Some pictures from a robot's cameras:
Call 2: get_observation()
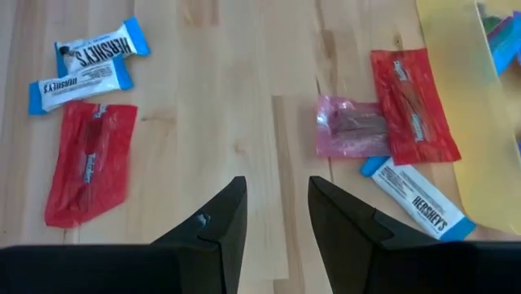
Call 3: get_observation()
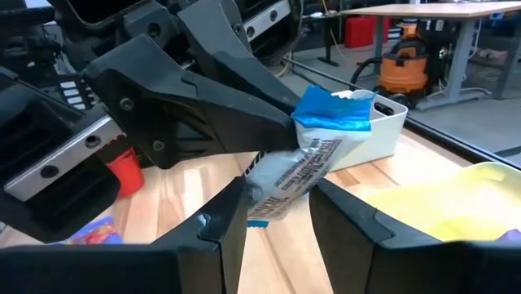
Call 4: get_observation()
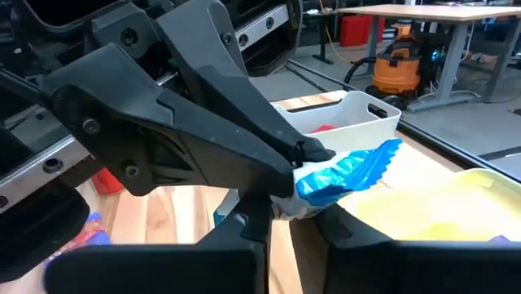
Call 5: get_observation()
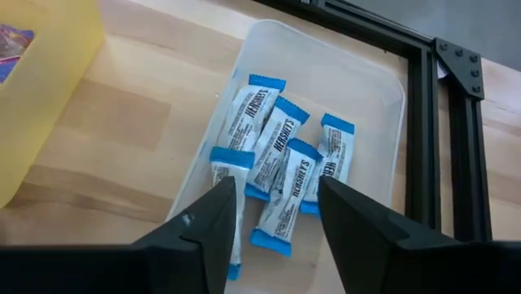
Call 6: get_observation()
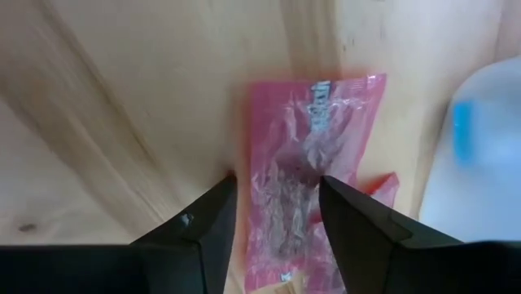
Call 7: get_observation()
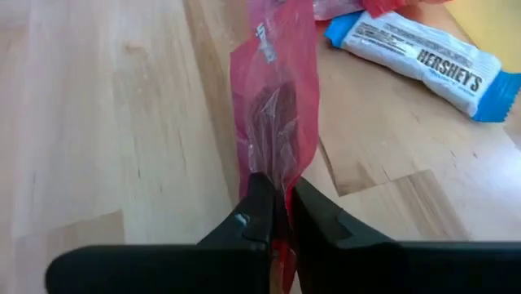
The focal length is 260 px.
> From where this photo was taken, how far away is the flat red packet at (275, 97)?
~10.3 cm
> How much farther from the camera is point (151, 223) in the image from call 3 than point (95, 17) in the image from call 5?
17.6 cm
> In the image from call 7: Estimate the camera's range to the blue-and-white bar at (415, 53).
~12.8 cm
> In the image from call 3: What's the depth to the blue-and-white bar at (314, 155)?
~8.7 cm
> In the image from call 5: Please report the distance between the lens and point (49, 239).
~18.0 cm
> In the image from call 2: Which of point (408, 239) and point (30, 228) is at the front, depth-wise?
point (408, 239)
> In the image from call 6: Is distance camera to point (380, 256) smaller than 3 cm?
nope
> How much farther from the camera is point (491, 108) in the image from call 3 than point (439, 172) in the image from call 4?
196.5 cm
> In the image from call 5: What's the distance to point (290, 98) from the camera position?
~25.2 cm
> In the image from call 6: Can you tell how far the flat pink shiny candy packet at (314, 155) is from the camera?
~11.0 cm
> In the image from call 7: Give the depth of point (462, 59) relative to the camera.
~12.6 cm
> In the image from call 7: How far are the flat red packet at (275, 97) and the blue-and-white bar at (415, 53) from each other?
~7.8 cm
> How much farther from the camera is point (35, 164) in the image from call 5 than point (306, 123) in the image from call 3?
11.2 cm
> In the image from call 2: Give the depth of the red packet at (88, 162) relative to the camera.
~22.5 cm
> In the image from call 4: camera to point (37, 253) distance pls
~10.7 cm
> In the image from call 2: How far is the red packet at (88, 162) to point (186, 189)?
~8.7 cm
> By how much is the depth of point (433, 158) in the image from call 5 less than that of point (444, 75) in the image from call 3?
247.7 cm
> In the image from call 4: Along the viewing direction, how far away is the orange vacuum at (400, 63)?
~265.1 cm
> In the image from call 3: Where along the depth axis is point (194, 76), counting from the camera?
~10.1 cm
